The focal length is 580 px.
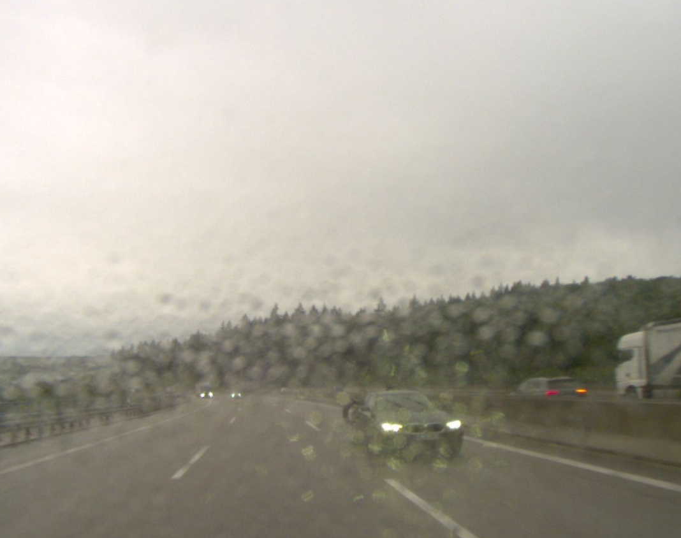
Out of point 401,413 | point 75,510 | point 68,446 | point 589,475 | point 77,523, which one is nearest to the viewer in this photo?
point 77,523

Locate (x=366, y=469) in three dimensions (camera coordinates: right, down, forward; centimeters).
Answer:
(49, 404, 1140)

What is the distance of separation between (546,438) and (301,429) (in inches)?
414

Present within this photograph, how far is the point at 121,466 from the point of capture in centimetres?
1230

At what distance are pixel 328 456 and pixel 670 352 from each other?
2098 cm

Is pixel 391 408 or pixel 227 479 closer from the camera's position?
pixel 227 479

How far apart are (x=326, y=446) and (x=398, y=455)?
9.56ft

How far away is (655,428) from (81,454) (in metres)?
13.6

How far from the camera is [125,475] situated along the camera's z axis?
423 inches

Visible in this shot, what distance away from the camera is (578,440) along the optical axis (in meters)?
12.6

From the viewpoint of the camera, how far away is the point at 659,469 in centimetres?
993

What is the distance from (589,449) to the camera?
39.3 ft

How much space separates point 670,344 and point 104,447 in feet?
82.4

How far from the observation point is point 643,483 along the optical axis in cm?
925

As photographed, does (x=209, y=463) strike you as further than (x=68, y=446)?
No

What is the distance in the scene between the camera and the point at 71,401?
27.3 meters

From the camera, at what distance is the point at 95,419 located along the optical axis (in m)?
31.5

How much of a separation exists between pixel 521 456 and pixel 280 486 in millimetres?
6074

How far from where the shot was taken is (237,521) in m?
6.89

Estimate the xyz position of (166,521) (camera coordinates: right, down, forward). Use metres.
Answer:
(-2.28, 3.21, 6.83)

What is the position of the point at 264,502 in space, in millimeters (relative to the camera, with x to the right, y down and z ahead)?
(-1143, 3422, 8043)

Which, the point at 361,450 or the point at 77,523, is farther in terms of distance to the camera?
the point at 361,450

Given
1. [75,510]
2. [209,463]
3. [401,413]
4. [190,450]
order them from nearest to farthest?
[75,510]
[209,463]
[401,413]
[190,450]
